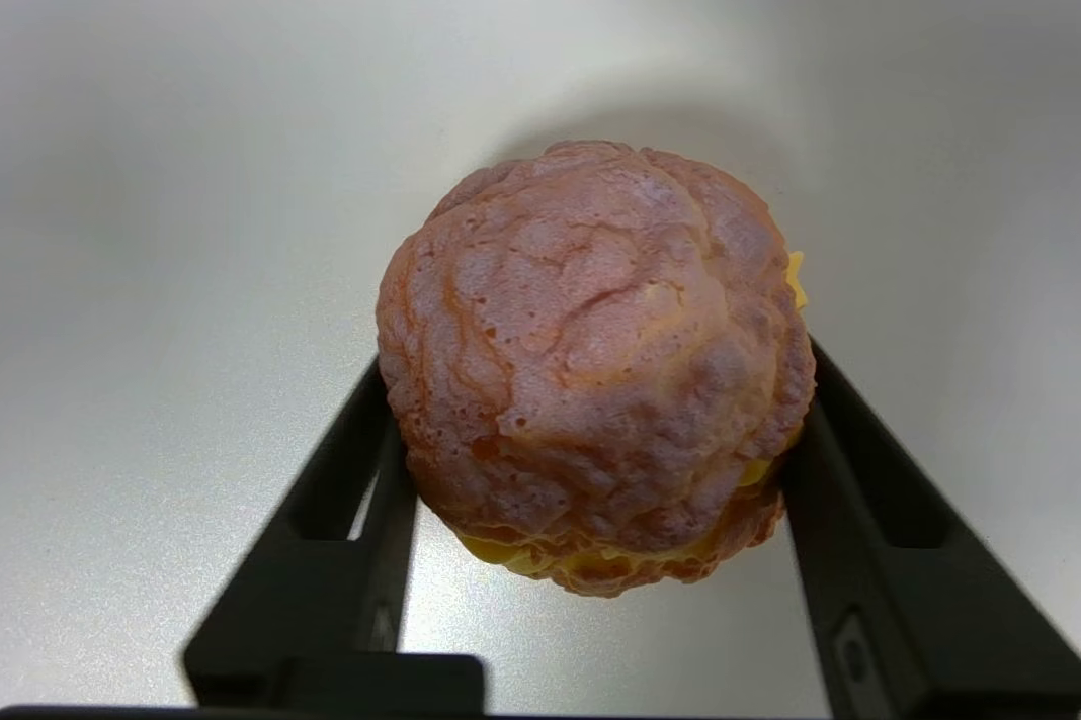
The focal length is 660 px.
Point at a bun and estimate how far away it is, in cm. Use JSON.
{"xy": [595, 340], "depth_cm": 8.1}
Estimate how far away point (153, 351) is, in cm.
13.9
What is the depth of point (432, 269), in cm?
9.3
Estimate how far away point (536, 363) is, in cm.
8.2
